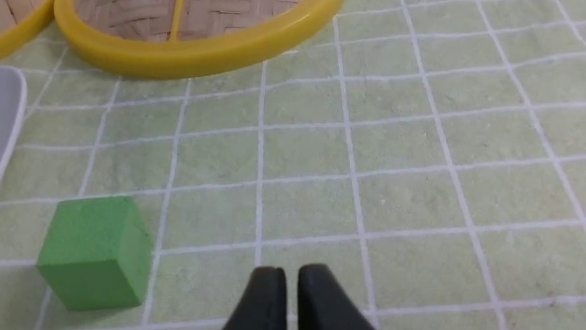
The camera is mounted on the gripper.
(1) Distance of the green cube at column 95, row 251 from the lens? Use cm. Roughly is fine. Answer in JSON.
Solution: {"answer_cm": 24}
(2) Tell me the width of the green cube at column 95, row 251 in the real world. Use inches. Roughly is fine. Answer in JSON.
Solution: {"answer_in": 2}
